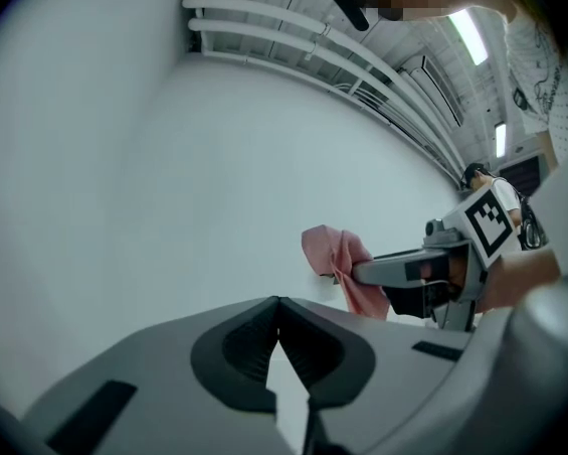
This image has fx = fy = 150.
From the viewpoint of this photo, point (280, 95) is 39.5 in away.
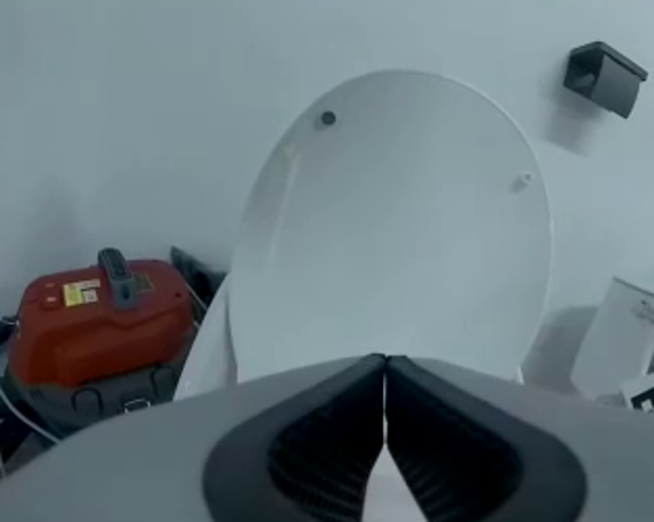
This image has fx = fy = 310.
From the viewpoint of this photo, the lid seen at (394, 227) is 13.7 in away.
